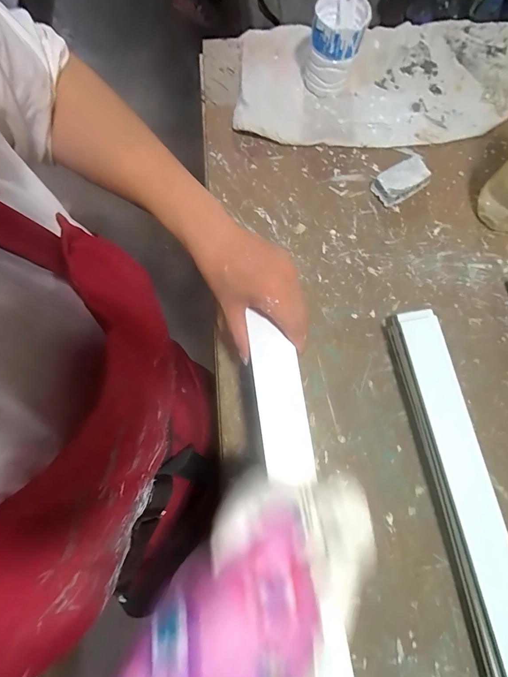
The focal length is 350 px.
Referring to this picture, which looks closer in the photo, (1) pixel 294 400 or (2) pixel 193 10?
(1) pixel 294 400

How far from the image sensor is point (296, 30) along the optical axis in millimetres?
542

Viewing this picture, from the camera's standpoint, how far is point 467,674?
31.8 cm

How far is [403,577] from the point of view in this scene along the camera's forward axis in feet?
1.119

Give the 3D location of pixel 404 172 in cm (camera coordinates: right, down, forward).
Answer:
(19.1, -20.9, 43.8)

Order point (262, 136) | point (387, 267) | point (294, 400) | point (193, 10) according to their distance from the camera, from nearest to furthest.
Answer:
point (294, 400), point (387, 267), point (262, 136), point (193, 10)

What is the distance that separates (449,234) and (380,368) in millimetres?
198

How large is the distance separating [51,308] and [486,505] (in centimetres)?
38.1

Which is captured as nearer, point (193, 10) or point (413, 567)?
point (413, 567)

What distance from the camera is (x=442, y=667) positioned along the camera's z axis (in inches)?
12.65

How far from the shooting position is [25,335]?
16.4 centimetres

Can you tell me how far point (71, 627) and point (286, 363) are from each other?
0.717 ft

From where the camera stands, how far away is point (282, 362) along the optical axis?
0.304m

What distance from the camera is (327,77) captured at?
1.541 ft

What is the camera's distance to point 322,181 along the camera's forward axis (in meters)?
0.460

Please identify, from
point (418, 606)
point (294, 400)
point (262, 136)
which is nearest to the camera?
point (294, 400)

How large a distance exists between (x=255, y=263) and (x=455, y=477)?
26.8 cm

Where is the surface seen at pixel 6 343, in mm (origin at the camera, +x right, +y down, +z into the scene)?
(-110, 3, 158)

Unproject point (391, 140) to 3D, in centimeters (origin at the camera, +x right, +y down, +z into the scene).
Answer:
(18.9, -27.0, 47.6)

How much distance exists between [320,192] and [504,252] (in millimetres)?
240

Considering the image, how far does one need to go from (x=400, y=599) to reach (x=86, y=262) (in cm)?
41.1

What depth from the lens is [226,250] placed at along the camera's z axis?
28.5 cm

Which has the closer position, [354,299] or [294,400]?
[294,400]
